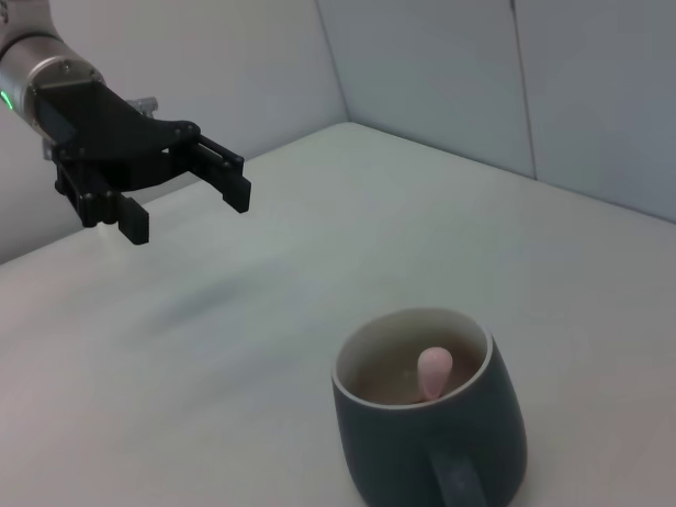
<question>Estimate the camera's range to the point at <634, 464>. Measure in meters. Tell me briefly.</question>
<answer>The camera is separated from the point at <634, 464> by 0.337 meters.</answer>
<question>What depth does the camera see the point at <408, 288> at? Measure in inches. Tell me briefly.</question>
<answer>The point at <408, 288> has a depth from the camera of 20.9 inches.</answer>
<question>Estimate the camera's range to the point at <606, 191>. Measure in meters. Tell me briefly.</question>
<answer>The point at <606, 191> lies at roughly 0.555 meters from the camera.</answer>
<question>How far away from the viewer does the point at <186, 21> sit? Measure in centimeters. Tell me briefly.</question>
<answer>The range from the camera to the point at <186, 21> is 83.7 centimeters.</answer>
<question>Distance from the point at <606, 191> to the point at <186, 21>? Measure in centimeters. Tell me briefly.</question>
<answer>Taking depth into account, the point at <186, 21> and the point at <606, 191> are 55.3 centimeters apart.</answer>
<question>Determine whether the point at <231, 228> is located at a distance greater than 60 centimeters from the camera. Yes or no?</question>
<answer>Yes.</answer>
